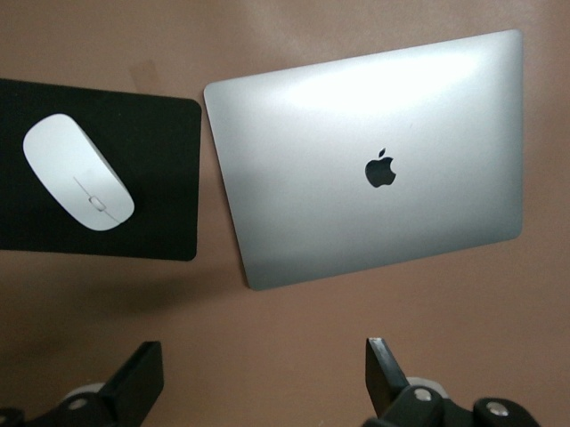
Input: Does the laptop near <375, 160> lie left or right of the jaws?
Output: Easy: right.
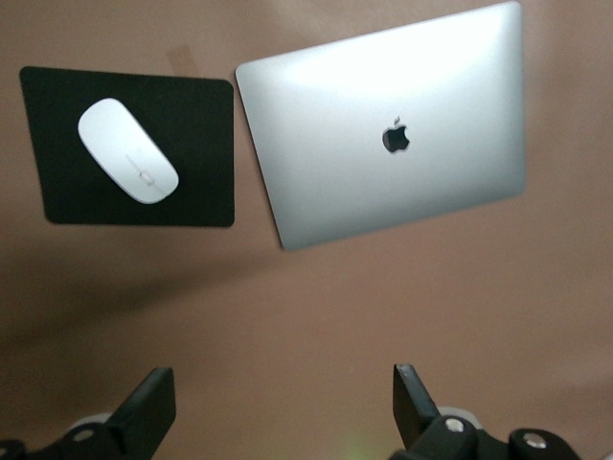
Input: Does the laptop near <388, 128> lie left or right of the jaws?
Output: Easy: right.
